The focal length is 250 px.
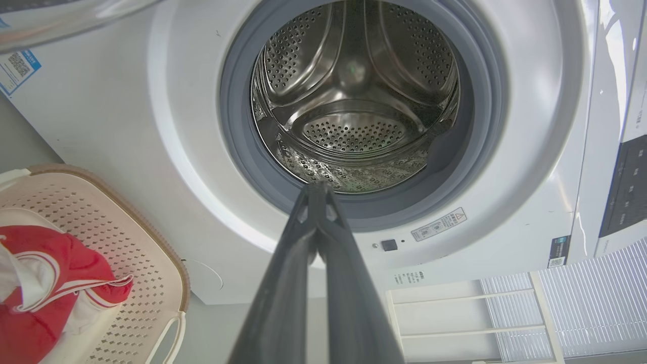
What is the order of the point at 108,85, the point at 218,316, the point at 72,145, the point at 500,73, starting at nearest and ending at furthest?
the point at 500,73 < the point at 108,85 < the point at 72,145 < the point at 218,316

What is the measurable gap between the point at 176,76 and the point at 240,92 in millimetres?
82

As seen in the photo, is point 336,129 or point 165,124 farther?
point 336,129

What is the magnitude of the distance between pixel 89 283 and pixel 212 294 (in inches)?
9.31

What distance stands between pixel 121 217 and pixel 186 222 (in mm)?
91

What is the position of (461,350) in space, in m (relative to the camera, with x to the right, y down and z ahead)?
(1.069, 1.341, 1.863)

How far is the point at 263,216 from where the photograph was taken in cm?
41.8

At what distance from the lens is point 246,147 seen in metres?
0.354

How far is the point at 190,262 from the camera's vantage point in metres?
0.487

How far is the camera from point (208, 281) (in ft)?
1.700

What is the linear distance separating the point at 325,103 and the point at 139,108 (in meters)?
0.452

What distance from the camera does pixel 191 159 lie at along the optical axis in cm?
37.0

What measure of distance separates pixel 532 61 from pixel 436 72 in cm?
38.3

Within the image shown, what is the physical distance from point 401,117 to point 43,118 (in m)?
0.719

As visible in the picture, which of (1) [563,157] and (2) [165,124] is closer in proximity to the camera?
(1) [563,157]

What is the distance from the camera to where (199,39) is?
0.282 metres

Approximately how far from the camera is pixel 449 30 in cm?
24.4

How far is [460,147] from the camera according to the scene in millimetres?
326

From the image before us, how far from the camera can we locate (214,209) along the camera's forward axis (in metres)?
0.400

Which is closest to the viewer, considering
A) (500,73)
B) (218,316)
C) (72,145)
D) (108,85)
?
(500,73)

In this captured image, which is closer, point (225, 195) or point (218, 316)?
point (225, 195)

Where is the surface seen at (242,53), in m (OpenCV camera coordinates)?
(-0.090, -0.140, 0.283)

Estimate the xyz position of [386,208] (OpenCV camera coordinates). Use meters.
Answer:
(0.102, 0.052, 0.394)
